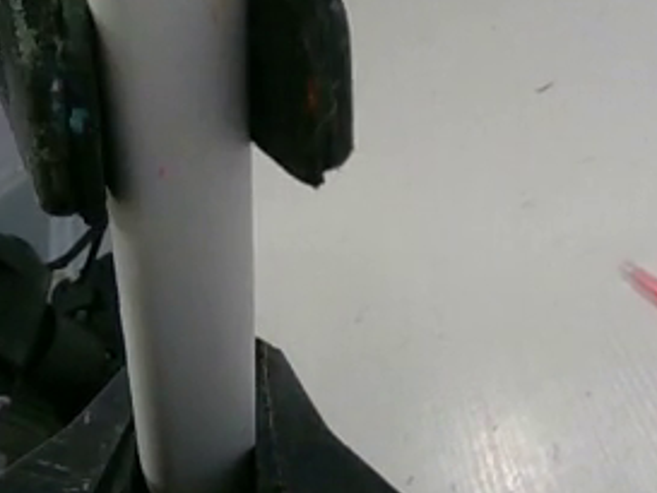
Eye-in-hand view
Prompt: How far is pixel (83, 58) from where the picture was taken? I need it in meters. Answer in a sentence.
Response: The estimated depth of pixel (83, 58) from the camera is 0.066 meters.

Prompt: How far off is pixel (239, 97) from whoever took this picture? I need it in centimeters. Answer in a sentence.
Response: The distance from the camera to pixel (239, 97) is 7.4 centimeters.

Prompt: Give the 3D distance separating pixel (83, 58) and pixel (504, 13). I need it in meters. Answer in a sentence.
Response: A straight line from pixel (83, 58) to pixel (504, 13) would be 0.582 meters long.

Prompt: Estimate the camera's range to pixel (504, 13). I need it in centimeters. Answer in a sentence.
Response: Looking through the camera, pixel (504, 13) is about 61.7 centimeters away.

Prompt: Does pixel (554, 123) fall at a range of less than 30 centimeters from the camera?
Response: no

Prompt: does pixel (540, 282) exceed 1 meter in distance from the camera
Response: no

